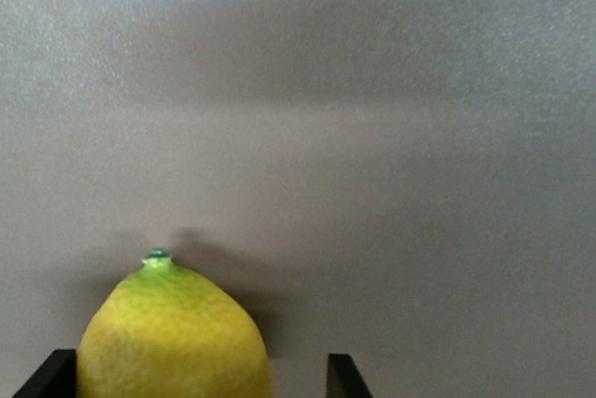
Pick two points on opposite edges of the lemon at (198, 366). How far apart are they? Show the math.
Actual size ≈ 5.7 cm
Opposite edges: (78, 366), (269, 366)
Size in pixels = 269 - 78 = 191 px
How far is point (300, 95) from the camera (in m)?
0.141
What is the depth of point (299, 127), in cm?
14.4
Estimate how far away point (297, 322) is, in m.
0.167
